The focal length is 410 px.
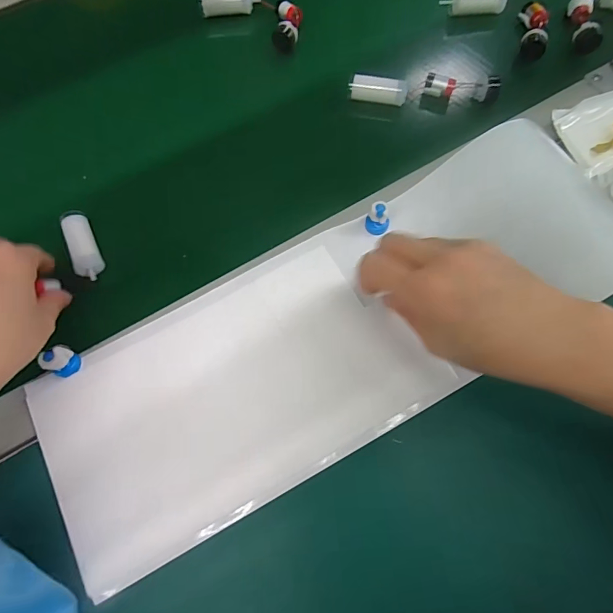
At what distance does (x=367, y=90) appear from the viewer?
37.2 centimetres

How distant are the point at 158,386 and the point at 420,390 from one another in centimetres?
18.2

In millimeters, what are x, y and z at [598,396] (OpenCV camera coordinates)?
(141, 44, 200)

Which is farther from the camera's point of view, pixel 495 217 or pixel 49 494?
pixel 495 217

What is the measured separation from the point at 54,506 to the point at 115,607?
73 millimetres

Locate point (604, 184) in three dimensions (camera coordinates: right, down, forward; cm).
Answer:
(23.1, -9.5, 32.2)

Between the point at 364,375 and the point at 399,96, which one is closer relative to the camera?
the point at 364,375

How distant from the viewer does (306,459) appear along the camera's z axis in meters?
0.275

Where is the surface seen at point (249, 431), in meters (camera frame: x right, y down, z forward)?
(-0.039, 0.085, 0.280)

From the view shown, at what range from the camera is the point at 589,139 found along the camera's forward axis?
0.345m

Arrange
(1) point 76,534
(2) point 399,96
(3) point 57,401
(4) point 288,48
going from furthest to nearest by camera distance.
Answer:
1. (4) point 288,48
2. (2) point 399,96
3. (3) point 57,401
4. (1) point 76,534

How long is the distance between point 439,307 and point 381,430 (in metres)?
0.102

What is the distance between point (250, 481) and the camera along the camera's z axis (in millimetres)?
270

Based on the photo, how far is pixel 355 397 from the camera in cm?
28.3

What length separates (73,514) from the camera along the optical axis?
265mm

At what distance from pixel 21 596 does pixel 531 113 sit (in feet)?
1.595

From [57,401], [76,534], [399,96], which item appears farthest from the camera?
[399,96]

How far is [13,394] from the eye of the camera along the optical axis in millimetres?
293

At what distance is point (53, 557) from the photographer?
256 mm

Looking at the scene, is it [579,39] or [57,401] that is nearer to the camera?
[57,401]

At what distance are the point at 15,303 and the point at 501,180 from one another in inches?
13.40

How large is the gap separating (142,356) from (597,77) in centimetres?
45.9

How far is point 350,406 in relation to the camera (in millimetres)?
282
